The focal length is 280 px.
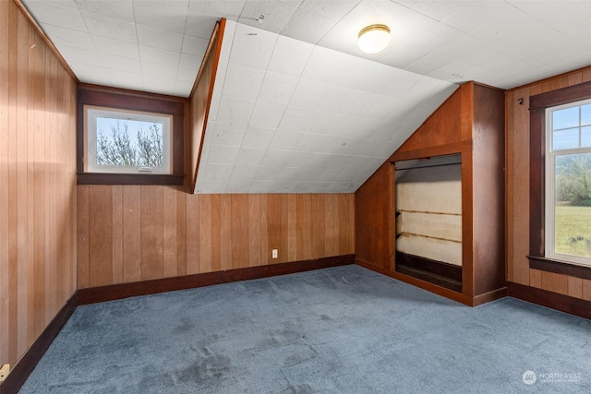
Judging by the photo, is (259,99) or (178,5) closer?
(178,5)

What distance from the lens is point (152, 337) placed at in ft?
7.06

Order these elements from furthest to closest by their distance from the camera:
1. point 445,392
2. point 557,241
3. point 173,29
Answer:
point 557,241 → point 173,29 → point 445,392

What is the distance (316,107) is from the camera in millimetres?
2586

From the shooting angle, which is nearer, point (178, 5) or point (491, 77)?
point (178, 5)

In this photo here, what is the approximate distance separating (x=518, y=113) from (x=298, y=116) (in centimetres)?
228

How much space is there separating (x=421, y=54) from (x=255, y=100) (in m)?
1.36

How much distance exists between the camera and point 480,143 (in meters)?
2.77

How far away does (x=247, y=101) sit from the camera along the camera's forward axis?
232 centimetres

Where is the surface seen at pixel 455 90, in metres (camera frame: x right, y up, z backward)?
(1.62, 1.07, -2.85)

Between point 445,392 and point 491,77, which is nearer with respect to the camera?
point 445,392

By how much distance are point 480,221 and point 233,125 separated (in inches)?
100

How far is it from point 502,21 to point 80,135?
11.9 ft

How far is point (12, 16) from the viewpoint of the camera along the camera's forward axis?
155cm

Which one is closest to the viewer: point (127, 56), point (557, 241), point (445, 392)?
point (445, 392)

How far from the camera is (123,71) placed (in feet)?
8.34

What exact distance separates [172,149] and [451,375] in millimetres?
3239

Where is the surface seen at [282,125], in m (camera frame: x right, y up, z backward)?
(-0.13, 0.68, -2.66)

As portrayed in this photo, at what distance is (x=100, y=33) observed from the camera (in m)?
1.93

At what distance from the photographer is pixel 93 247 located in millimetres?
2857

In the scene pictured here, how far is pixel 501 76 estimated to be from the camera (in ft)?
8.58

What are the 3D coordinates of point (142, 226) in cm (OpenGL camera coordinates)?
(-166, -32, -306)

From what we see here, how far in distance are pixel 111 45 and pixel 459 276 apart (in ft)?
13.9
